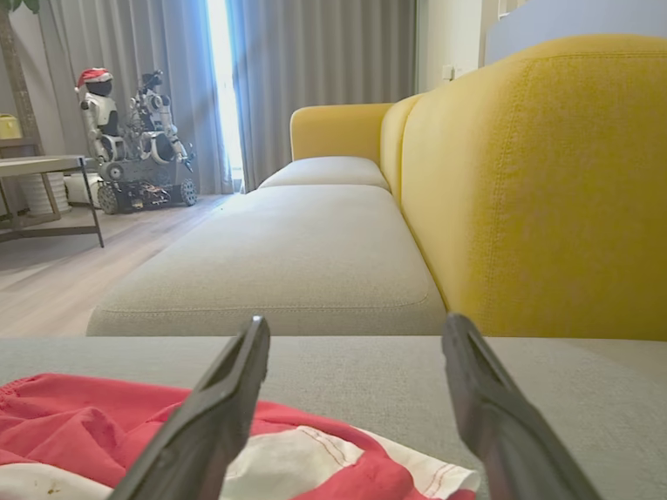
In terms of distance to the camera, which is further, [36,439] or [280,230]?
[280,230]

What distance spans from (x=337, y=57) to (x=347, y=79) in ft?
0.593

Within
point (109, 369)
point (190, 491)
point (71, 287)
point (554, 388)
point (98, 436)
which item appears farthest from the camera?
point (71, 287)

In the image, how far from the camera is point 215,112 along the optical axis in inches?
147.26

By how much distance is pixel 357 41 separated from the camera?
3530 millimetres

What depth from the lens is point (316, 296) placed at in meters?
0.634

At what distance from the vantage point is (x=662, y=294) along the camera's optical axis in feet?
1.727

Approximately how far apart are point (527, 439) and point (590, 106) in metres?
0.520

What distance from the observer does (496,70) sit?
1.942 ft

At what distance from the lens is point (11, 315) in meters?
1.474

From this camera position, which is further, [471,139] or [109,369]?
[471,139]

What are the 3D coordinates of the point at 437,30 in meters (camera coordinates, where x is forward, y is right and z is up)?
(2.574, 0.599, 1.256)

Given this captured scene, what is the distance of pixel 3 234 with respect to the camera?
7.806 feet

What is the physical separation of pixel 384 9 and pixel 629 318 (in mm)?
3508

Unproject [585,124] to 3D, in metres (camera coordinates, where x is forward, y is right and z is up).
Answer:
(0.482, 0.282, 0.141)

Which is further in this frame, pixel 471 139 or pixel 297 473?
pixel 471 139

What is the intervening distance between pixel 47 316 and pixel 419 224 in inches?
50.76

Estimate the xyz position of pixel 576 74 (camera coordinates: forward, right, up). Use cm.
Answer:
(48.3, 27.0, 19.5)

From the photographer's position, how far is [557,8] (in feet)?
3.471

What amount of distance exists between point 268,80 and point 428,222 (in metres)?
3.118

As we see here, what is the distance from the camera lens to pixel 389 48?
3528mm

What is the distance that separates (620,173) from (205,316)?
566mm

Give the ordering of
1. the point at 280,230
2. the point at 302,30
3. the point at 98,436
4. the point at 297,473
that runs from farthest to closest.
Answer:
the point at 302,30, the point at 280,230, the point at 98,436, the point at 297,473
